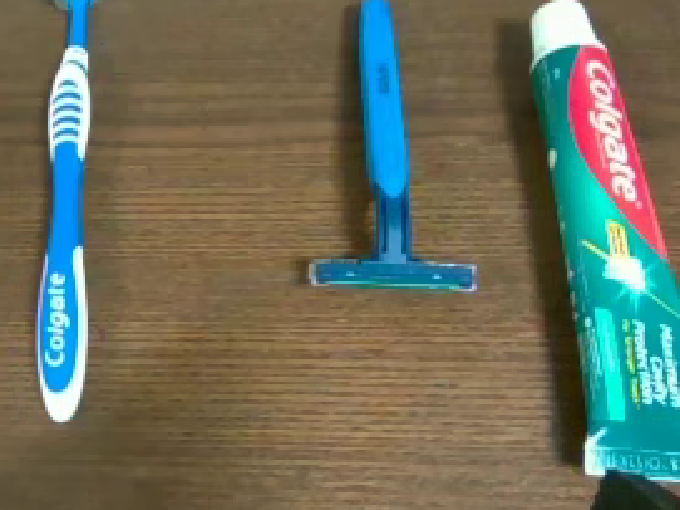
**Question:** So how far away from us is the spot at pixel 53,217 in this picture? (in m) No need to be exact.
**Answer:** 0.22 meters

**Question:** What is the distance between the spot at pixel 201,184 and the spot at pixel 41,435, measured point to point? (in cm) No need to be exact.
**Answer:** 9 centimeters

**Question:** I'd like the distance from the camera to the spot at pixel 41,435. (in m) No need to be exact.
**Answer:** 0.20 meters

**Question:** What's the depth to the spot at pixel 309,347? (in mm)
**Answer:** 221 millimeters

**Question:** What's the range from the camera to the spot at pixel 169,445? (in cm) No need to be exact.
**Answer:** 20 centimeters

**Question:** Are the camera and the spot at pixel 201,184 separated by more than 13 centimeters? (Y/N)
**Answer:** Y

